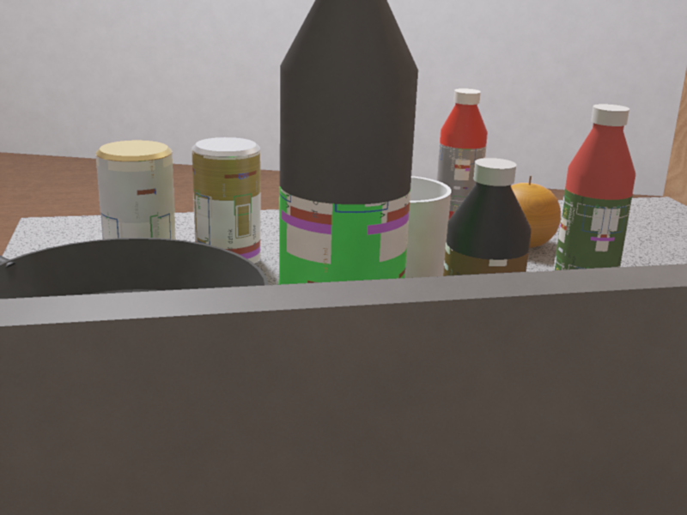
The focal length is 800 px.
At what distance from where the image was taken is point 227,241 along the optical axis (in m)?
0.78

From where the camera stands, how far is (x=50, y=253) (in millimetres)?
714

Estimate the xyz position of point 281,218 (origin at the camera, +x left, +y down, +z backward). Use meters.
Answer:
(0.041, -0.026, -0.532)

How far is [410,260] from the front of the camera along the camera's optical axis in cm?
68.6

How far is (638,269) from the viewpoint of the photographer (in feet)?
0.97

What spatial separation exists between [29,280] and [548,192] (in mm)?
529

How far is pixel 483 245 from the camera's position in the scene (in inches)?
22.95

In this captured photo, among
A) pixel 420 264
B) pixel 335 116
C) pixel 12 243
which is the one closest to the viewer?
pixel 335 116

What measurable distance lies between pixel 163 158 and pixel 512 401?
1.894 feet

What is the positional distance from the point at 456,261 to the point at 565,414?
12.31 inches

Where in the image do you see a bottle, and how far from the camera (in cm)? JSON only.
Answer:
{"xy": [461, 146], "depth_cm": 92.9}

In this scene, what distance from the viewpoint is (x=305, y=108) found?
48.5 centimetres

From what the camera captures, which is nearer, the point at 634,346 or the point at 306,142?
the point at 634,346

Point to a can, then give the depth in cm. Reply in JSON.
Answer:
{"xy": [136, 190], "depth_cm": 78.2}

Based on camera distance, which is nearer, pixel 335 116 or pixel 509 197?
pixel 335 116

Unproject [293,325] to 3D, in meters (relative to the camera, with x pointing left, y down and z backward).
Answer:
(0.016, 0.022, -0.256)

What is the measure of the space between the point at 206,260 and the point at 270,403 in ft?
1.58

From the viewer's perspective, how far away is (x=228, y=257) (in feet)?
2.36

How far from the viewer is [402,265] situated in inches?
21.25
